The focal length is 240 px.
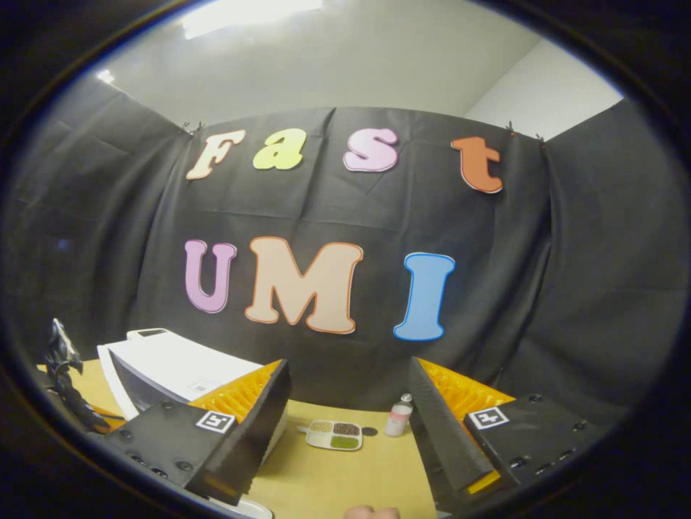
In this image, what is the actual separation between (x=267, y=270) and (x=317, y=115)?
73.9cm

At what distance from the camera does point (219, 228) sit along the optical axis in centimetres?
77.5

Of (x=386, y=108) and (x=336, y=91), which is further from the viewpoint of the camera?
(x=336, y=91)

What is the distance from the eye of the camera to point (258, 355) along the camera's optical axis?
0.719 m

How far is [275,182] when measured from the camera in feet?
2.525

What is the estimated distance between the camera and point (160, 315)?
0.748 meters

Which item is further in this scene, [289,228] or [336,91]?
[336,91]

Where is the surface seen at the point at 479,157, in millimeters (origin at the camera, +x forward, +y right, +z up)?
(679, 499, 436)

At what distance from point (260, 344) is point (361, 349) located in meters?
0.351

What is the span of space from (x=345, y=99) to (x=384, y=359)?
218.2cm

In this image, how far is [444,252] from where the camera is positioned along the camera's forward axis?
68.1 cm

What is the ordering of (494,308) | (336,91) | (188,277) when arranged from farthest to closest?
(336,91)
(188,277)
(494,308)

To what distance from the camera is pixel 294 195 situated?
29.77 inches

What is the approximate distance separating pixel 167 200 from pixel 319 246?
831 millimetres

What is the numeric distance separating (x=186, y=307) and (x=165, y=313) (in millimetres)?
157

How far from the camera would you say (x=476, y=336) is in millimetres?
633

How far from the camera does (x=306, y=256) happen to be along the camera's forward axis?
0.732 meters

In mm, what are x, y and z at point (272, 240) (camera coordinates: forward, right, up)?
(746, -245, 73)

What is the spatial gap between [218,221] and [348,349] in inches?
27.81

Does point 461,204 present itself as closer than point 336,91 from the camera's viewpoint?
Yes

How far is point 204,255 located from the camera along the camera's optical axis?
763mm

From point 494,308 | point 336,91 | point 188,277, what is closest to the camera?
point 494,308

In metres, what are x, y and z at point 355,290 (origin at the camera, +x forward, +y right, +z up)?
(0.704, 0.030, -0.107)
